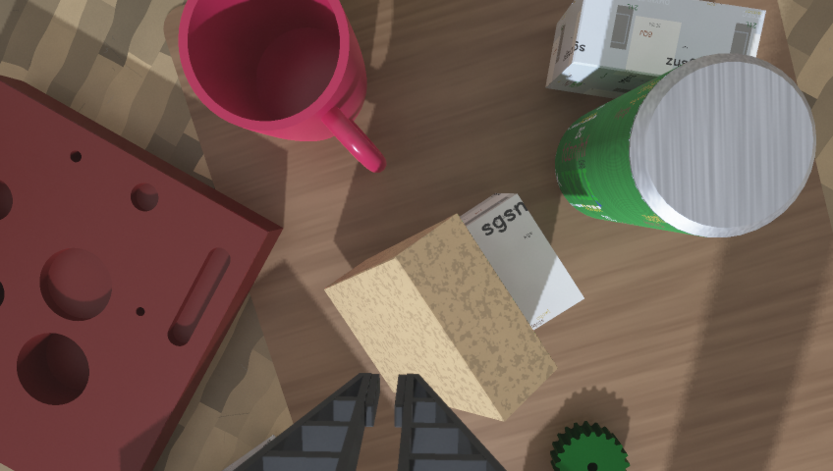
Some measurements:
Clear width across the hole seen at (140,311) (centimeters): 0.5
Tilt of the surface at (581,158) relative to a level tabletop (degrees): 90
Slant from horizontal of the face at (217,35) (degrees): 89
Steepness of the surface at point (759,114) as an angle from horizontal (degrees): 0
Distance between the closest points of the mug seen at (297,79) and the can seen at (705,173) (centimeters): 9.5
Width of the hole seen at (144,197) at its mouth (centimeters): 1.6
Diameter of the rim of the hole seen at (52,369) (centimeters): 4.4
